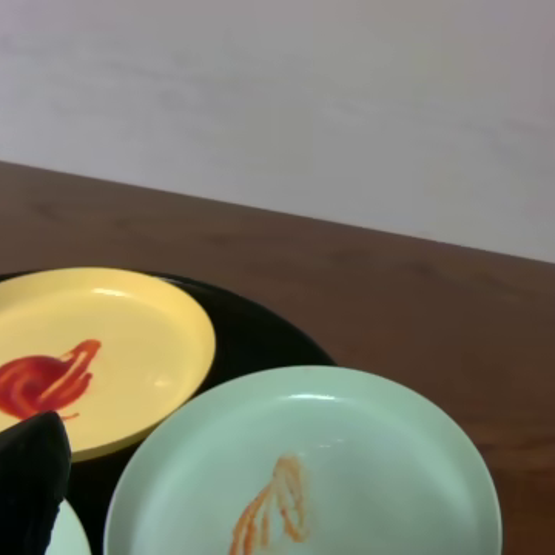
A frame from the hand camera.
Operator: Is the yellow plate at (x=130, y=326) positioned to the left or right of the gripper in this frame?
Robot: left
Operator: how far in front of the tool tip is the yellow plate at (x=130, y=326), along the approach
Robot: 24.6 cm
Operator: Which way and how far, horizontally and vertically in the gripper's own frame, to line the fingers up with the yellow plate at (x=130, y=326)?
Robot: 13.3 cm to the left and 11.5 cm down
